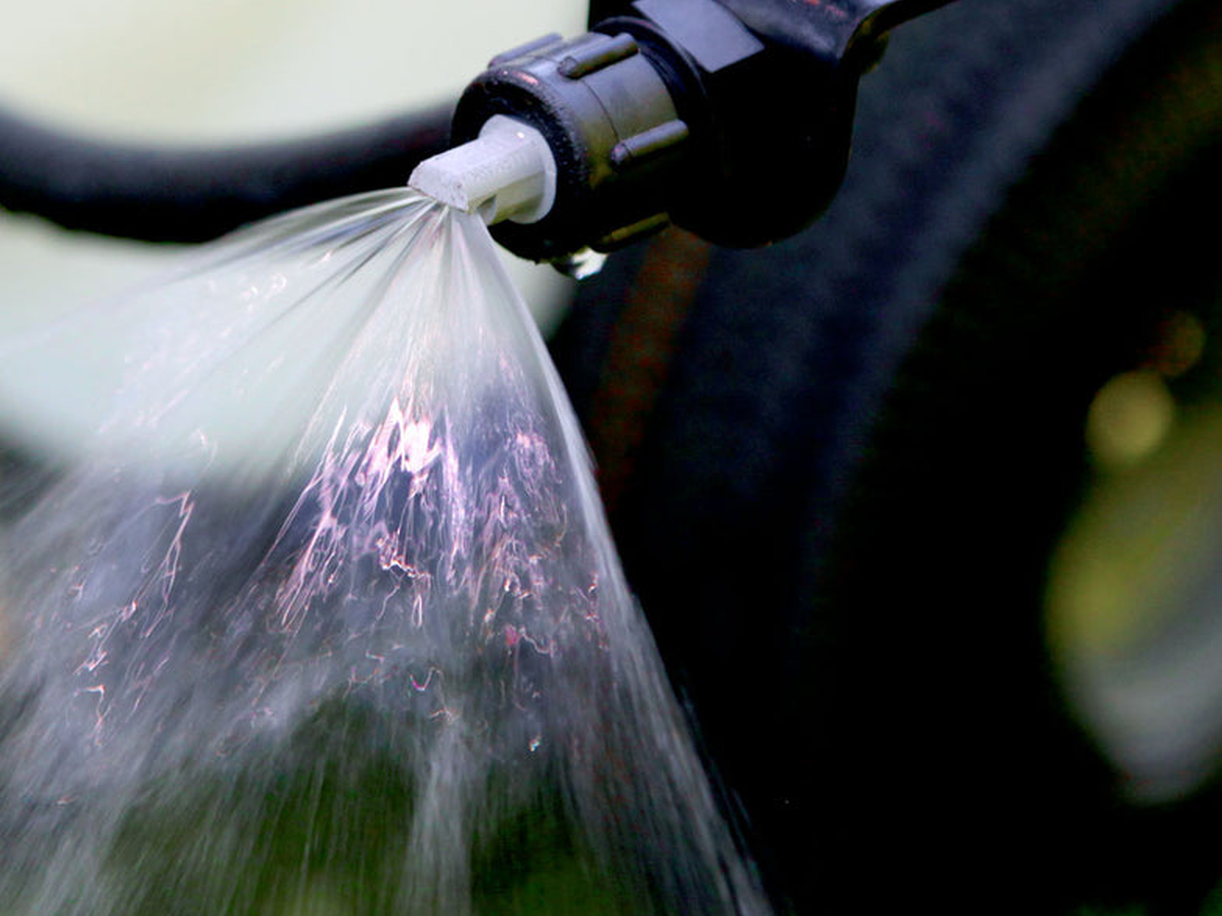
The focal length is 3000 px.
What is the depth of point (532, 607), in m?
0.464
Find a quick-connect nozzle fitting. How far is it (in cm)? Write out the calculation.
Pixel: (643, 133)
Edge pixels: (419, 167), (849, 111)
Apparent span = sqrt((849 - 419)^2 + (167 - 111)^2) = 434 px
Real span: about 5.2 cm
Depth = focal length * real span / apparent span = 3000 * 5.2 / 434 = 35.9 cm
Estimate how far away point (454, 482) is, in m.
0.444
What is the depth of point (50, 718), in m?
0.461
